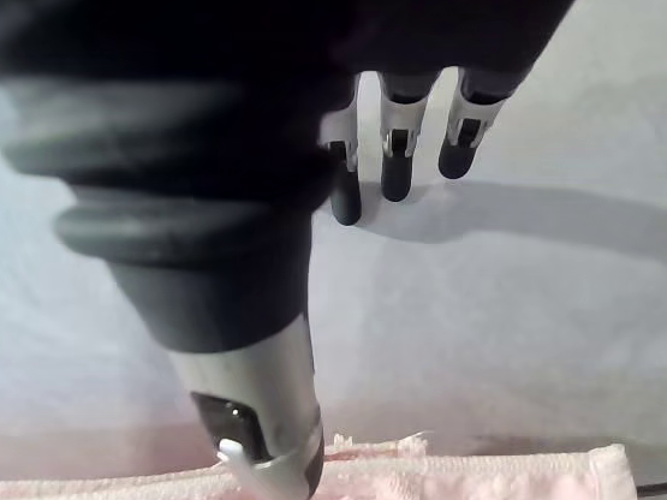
nearer to lens (the spot at pixel column 456, row 42 / the spot at pixel column 127, row 64) - the spot at pixel column 127, row 64
the spot at pixel column 290, row 102 vs the spot at pixel column 410, row 87 nearer - the spot at pixel column 290, row 102
range to the spot at pixel column 289, row 329 - 2.5in
the spot at pixel column 287, row 415 camera depth - 2.8in
depth at the spot at pixel column 465, row 93 - 4.5in
the spot at pixel column 287, row 415–the spot at pixel column 410, row 87 distance - 4.1in
the spot at pixel column 290, row 102 to the spot at pixel column 289, row 329 straight line - 1.4in
